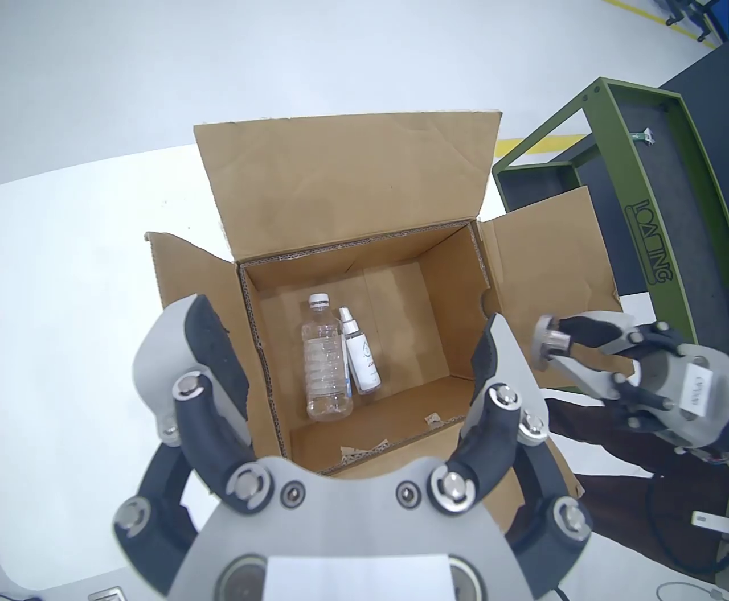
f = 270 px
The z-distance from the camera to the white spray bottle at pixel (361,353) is 41.9 centimeters.
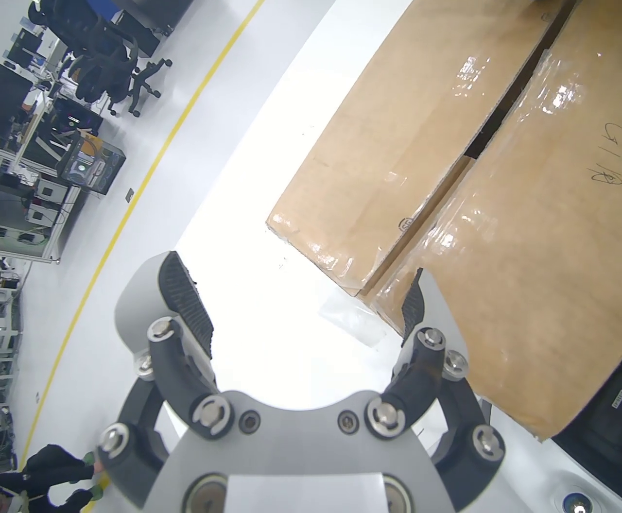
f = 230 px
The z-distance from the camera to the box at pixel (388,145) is 16.7 centimeters.
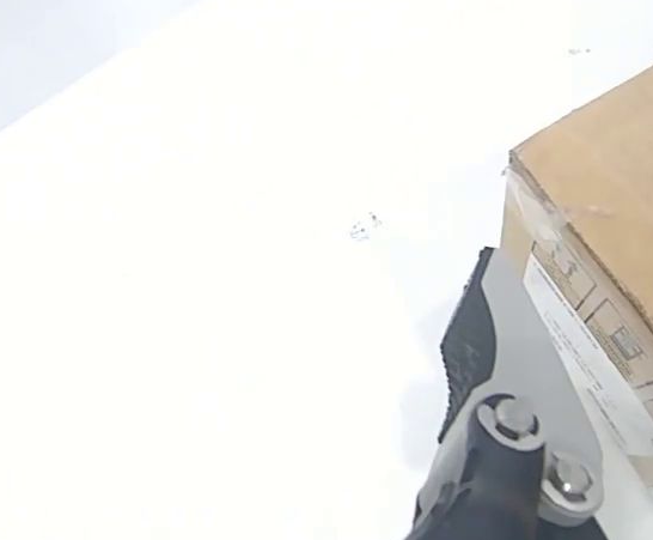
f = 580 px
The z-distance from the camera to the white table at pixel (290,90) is 46.2 centimeters.
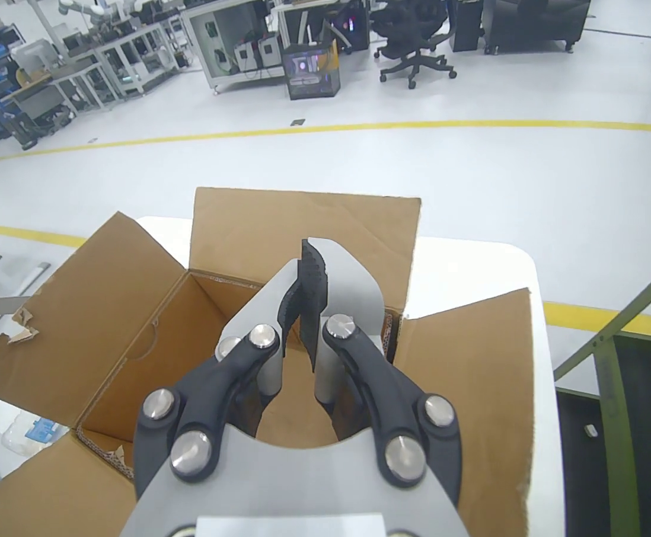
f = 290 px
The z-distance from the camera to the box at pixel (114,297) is 31.5 centimeters.
